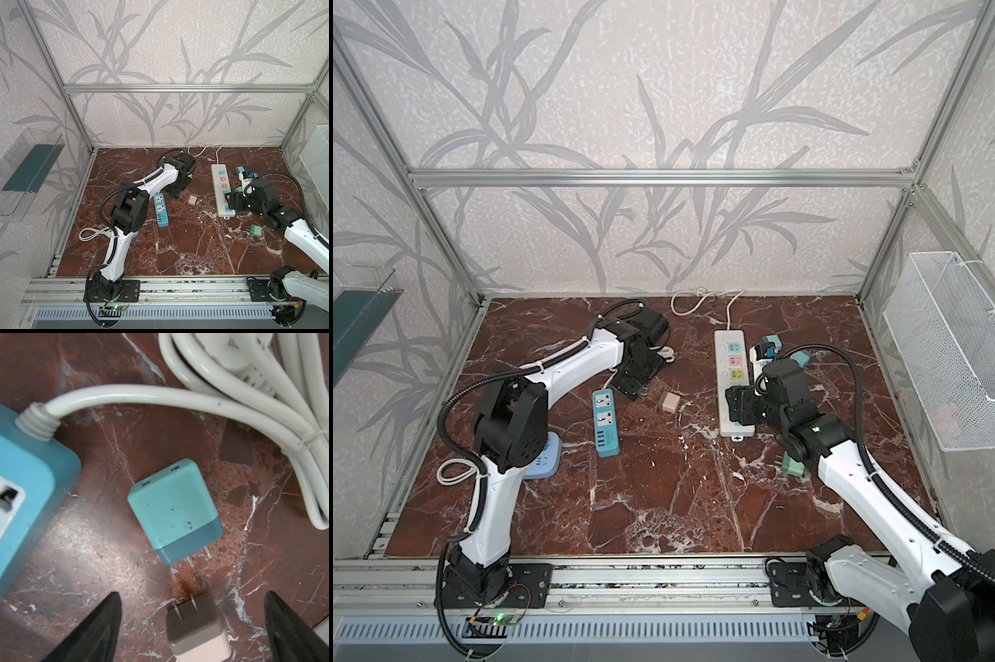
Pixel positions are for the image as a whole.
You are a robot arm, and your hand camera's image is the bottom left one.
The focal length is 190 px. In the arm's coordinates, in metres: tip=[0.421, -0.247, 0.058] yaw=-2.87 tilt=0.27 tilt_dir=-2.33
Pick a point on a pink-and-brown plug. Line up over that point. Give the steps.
Pink-and-brown plug: pixel (196, 631)
Where the gripper would land: (175, 549)
Offset right in the picture ≈ 0.009 m
Offset up in the picture ≈ -0.048 m
Picture right, in the arm's axes = (cos(yaw), sin(yaw)) = (cos(-2.87), sin(-2.87)) = (-0.963, -0.268)
Picture up, in the arm's axes = (-sin(yaw), cos(yaw)) = (0.268, -0.963)
Move = offset right × picture right + offset up × picture up = 0.009 × (-0.963, -0.268) + (-0.048) × (0.268, -0.963) = (-0.022, 0.044) m
New position = tip + move = (0.421, -0.247) + (-0.022, 0.044) = (0.399, -0.203) m
Distance to move = √((-0.022)² + 0.044²) = 0.049 m
Already lined up (within 0.02 m)? 0.049 ≥ 0.02, so no
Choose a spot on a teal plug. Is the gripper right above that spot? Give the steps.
Teal plug: pixel (174, 509)
Where the gripper would land: (175, 549)
Offset right in the picture ≈ -0.003 m
Offset up in the picture ≈ 0.041 m
Picture right, in the arm's axes = (cos(yaw), sin(yaw)) = (cos(-2.87), sin(-2.87)) = (-0.963, -0.268)
Picture up, in the arm's axes = (-sin(yaw), cos(yaw)) = (0.268, -0.963)
Move = offset right × picture right + offset up × picture up = -0.003 × (-0.963, -0.268) + 0.041 × (0.268, -0.963) = (0.014, -0.039) m
New position = tip + move = (0.421, -0.247) + (0.014, -0.039) = (0.435, -0.286) m
Distance to move = √(0.014² + (-0.039)²) = 0.041 m
Lined up (within 0.02 m)? 0.041 ≥ 0.02, so no
